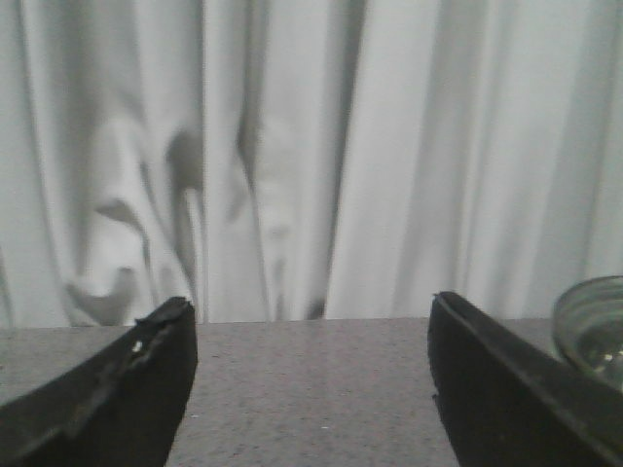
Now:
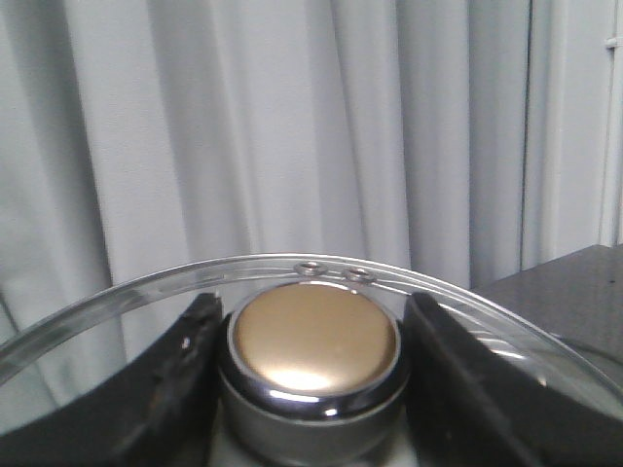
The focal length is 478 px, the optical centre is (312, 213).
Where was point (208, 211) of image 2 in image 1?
[436, 159]
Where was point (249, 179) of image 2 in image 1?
[481, 136]
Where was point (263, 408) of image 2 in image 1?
out of view
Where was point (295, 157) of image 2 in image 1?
[537, 118]
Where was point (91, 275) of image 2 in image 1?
[325, 195]
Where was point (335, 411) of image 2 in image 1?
out of view
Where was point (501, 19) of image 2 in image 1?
out of view
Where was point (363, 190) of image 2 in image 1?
[601, 171]
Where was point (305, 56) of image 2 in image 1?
[573, 14]
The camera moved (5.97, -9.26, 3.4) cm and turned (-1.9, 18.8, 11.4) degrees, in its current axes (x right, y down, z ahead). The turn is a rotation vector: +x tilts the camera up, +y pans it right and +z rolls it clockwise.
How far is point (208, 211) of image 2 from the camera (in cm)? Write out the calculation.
Match in image 1: (436, 159)
Lens distortion: small
With the camera's turn undone = (436, 159) rotated by (1.9, -18.8, -11.4) degrees = (263, 137)
Parallax in y = 137 − 211 = -74 px
Pixels from centre = 137 − 213 = -76 px
Depth = (focal length × move down − pixels from centre × move ahead) ÷ parallax = (478 × (-9.26) − (-76) × 3.4) ÷ (-74) = (-4426.28 − (-258.4)) ÷ (-74) = -4167.88 ÷ (-74) = 56.3 cm
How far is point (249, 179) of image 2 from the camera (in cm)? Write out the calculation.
Match in image 1: (481, 136)
Lens distortion: small
With the camera's turn undone = (481, 136) rotated by (1.9, -18.8, -11.4) degrees = (300, 109)
Parallax in y = 109 − 179 = -70 px
Pixels from centre = 109 − 213 = -104 px
Depth = (focal length × move down − pixels from centre × move ahead) ÷ parallax = (478 × (-9.26) − (-104) × 3.4) ÷ (-70) = (-4426.28 − (-353.6)) ÷ (-70) = -4072.68 ÷ (-70) = 58.2 cm
